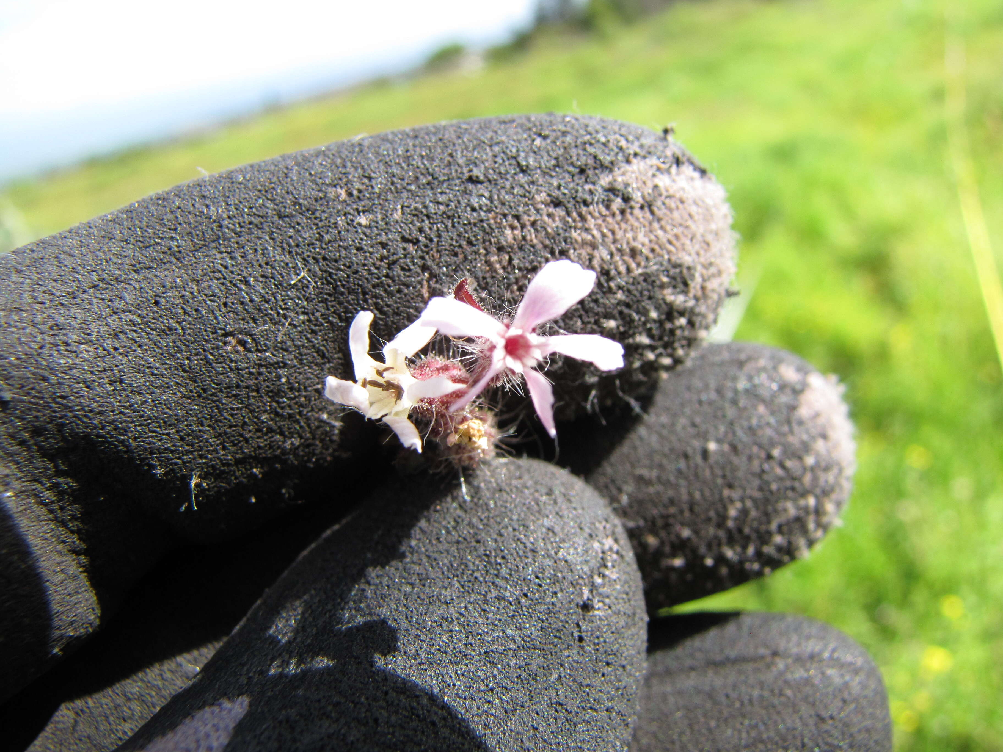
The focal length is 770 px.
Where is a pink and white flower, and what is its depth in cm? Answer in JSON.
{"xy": [524, 334], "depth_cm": 5.1}
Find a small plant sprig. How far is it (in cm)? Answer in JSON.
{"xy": [488, 368], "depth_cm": 5.4}
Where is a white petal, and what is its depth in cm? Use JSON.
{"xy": [460, 320], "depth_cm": 4.9}
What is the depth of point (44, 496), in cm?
5.5
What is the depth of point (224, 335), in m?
0.06
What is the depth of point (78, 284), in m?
0.06
